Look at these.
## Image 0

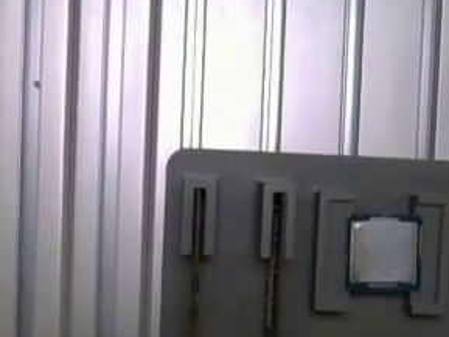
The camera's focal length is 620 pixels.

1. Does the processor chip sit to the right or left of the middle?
right
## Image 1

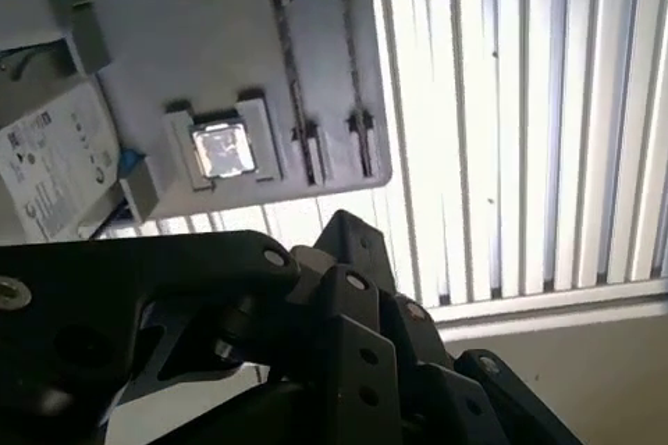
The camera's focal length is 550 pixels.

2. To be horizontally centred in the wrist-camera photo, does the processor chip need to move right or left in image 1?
right
